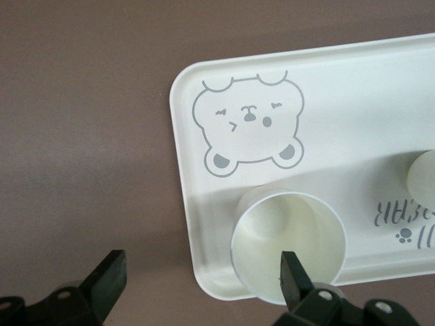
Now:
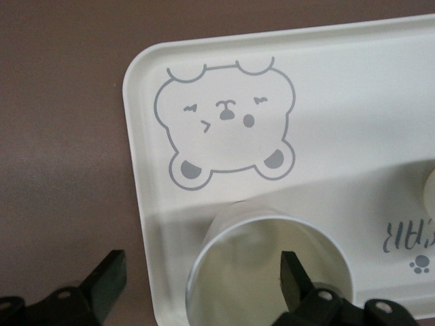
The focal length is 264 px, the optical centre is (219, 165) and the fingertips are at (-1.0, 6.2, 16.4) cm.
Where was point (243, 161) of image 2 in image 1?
[263, 154]
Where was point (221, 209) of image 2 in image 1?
[245, 192]
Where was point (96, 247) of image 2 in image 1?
[146, 222]
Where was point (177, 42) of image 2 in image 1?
[210, 61]
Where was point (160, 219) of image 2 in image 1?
[197, 200]
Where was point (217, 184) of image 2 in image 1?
[242, 172]
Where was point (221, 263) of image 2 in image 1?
[246, 234]
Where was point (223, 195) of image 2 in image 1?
[247, 181]
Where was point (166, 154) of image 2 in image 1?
[202, 149]
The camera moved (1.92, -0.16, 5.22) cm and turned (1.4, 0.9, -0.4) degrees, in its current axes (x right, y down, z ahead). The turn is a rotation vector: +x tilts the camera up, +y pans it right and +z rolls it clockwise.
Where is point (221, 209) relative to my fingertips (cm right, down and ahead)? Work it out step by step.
In image 1: (245, 192)
Lens distortion: small
With the camera's turn undone = (245, 192) rotated by (-1.4, -0.9, 0.4) degrees = (241, 199)
Disparity in x = 241 − 221 = 20 px
Pixels from centre = 241 − 219 = 22 px
Depth = (focal length × move right − pixels from centre × move ahead) / disparity = (264 × 1.92 − 22 × 5.22) / 20 = (506.88 − 114.84) / 20 = 392.04 / 20 = 19.6 cm
Right of the camera = (x − centre x) × depth / focal length = (221 − 219) × 19.6 / 264 = 0.1 cm
Down from the camera = (y − centre y) × depth / focal length = (209 − 165) × 19.6 / 264 = 3.3 cm
From the fingertips = (right, down, depth) − fingertips = (0.1, 3.3, 19.6) − (-1.0, 6.2, 16.4) = (1.1, -2.9, 3.2) cm
If I closed now, would that point be between the fingertips? no
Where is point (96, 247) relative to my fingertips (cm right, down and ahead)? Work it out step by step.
In image 1: (146, 222)
Lens distortion: small
With the camera's turn undone = (146, 222) rotated by (-1.4, -0.9, 0.4) degrees = (141, 229)
Disparity in x = 141 − 96 = 45 px
Pixels from centre = 141 − 219 = -78 px
Depth = (focal length × move right − pixels from centre × move ahead) / disparity = (264 × 1.92 − (-78) × 5.22) / 45 = (506.88 − (-407.16)) / 45 = 914.04 / 45 = 20.3 cm
Right of the camera = (x − centre x) × depth / focal length = (96 − 219) × 20.3 / 264 = -9.5 cm
Down from the camera = (y − centre y) × depth / focal length = (247 − 165) × 20.3 / 264 = 6.3 cm
From the fingertips = (right, down, depth) − fingertips = (-9.5, 6.3, 20.3) − (-1.0, 6.2, 16.4) = (-8.5, 0.1, 3.9) cm
If I closed now, would that point be between the fingertips? no
